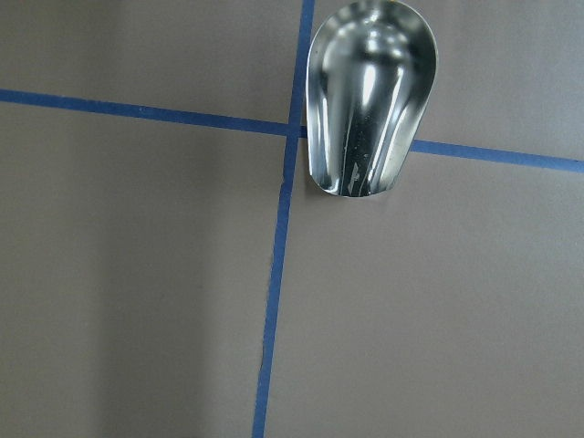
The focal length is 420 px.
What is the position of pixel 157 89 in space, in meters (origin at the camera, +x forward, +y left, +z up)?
(0.346, 0.111, 0.105)

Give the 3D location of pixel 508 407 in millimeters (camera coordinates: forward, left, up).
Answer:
(374, -193, -170)

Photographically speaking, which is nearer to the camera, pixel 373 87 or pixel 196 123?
pixel 373 87

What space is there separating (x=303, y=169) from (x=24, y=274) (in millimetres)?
247

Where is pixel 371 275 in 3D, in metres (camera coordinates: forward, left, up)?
(0.362, -0.069, -0.050)

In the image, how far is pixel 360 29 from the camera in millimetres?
317

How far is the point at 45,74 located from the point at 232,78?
151 mm

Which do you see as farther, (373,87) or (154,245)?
(154,245)

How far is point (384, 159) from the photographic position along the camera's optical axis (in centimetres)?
33.4

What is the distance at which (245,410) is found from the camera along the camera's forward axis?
36.2 cm

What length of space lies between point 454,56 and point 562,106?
0.105 metres

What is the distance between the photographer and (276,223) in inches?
14.01

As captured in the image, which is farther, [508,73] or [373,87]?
[508,73]

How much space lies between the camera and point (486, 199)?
0.364 metres

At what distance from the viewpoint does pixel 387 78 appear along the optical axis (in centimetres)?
32.2

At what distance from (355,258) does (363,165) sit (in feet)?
0.265

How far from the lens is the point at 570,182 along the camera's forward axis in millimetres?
367

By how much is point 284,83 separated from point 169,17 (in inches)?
4.23

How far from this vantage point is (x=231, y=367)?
14.17 inches

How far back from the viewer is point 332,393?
365mm

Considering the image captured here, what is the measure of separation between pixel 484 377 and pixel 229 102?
0.326 metres
